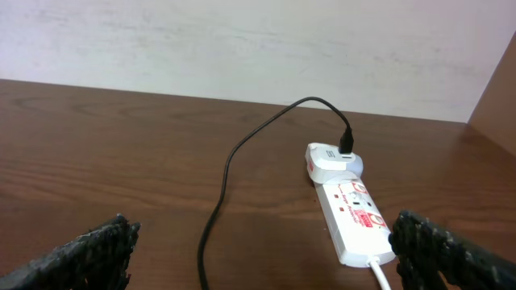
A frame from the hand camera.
> Is the breadth of the white adapter near [357, 226] smaller than 11 cm?
A) Yes B) No
A
> Need to know how long the white adapter near [357, 226] is before moving on.
A) 3.7 cm B) 7.6 cm C) 15.6 cm D) 31.8 cm
C
